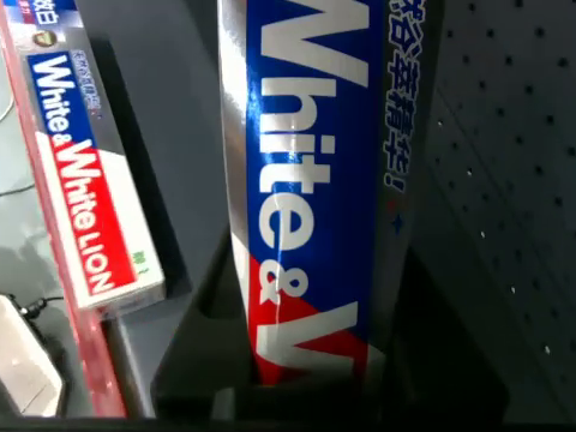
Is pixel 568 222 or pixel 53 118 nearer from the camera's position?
pixel 53 118

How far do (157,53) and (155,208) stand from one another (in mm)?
158

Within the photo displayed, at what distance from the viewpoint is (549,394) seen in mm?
322

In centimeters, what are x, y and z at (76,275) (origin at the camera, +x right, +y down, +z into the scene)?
(-10.9, 3.1, 20.1)

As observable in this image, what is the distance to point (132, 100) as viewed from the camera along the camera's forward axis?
324 millimetres

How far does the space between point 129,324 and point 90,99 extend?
0.144 metres

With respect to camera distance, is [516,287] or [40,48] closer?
[40,48]

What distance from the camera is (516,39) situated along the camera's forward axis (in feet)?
0.957

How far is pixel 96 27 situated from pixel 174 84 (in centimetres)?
9.0

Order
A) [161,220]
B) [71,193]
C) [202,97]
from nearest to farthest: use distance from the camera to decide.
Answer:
[71,193], [161,220], [202,97]

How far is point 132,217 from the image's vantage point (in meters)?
0.221

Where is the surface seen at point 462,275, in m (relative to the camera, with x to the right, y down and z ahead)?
(0.148, 0.051, 0.344)

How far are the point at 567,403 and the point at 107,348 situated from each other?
0.336 meters

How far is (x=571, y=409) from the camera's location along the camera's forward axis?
309mm

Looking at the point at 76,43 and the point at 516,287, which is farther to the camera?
the point at 516,287

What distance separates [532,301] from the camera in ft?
1.058

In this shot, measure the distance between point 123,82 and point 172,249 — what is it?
0.521 ft

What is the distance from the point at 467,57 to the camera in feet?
1.083

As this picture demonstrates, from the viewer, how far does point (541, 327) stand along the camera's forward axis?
31.9cm

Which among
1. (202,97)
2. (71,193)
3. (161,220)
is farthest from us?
(202,97)

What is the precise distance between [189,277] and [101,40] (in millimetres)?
232

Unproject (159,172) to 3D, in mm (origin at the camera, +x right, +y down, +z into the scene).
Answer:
(-98, -33, 299)

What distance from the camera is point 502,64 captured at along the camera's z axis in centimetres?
30.4
